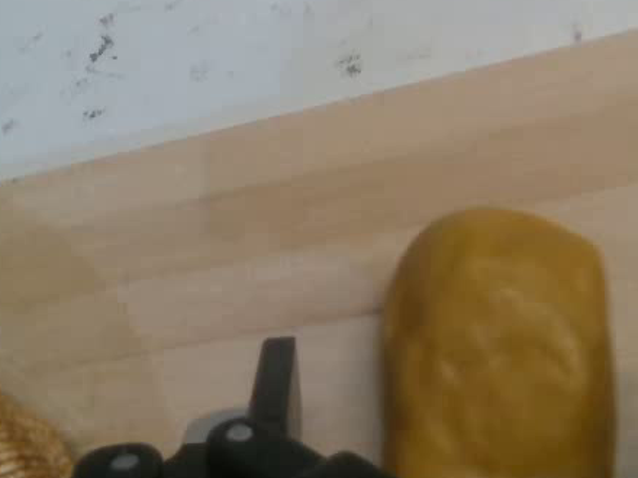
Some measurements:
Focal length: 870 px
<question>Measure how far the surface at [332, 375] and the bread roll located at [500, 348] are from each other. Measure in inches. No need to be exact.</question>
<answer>3 inches</answer>
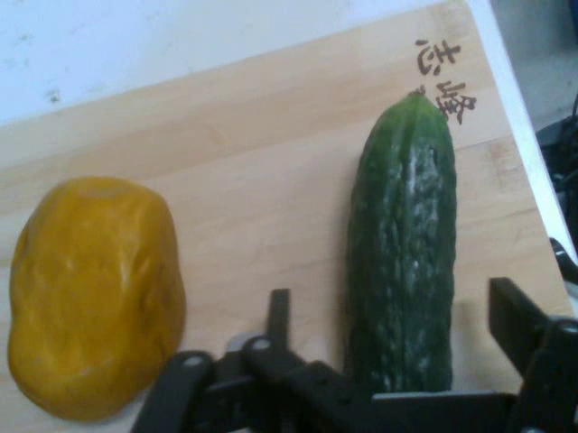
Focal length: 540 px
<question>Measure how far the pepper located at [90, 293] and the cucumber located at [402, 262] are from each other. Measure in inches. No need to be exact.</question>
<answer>4 inches</answer>
